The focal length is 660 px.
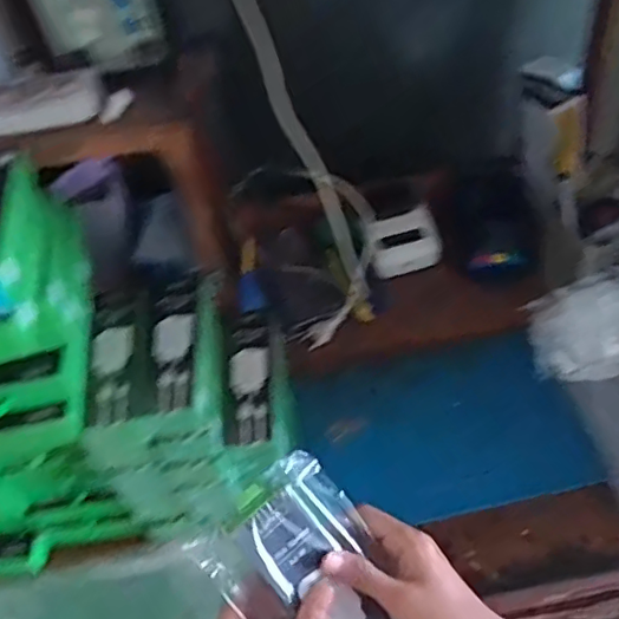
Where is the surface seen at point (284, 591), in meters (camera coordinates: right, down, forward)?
(-0.015, 0.164, 0.374)

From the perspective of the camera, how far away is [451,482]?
64.9cm

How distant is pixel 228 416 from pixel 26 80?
0.978 feet

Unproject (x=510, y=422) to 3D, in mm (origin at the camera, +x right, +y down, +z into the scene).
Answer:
(209, 117, 664)

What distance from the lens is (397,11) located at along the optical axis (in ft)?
4.583

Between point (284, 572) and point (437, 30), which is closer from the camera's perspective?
point (284, 572)

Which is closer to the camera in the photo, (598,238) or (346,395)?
(598,238)

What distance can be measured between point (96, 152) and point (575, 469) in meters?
0.514

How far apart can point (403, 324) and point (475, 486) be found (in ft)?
0.702

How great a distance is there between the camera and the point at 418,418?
69.6 cm

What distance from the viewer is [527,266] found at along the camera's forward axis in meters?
0.747

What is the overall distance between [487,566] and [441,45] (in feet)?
3.669

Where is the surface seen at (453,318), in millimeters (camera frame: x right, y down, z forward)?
(164, 11, 746)

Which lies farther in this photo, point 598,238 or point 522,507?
point 598,238

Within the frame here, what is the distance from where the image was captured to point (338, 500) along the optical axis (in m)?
0.407

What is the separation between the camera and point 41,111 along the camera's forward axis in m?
0.515

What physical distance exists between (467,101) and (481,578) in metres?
1.096

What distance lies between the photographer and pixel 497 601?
0.532m

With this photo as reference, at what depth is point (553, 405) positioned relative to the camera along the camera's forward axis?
65.6 cm

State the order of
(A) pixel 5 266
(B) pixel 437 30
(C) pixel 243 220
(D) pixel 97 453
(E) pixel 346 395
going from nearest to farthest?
(A) pixel 5 266 → (D) pixel 97 453 → (E) pixel 346 395 → (C) pixel 243 220 → (B) pixel 437 30

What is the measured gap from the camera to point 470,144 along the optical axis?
56.85 inches

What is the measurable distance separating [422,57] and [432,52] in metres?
0.036

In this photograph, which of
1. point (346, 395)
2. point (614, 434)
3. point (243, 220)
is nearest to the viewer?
point (614, 434)
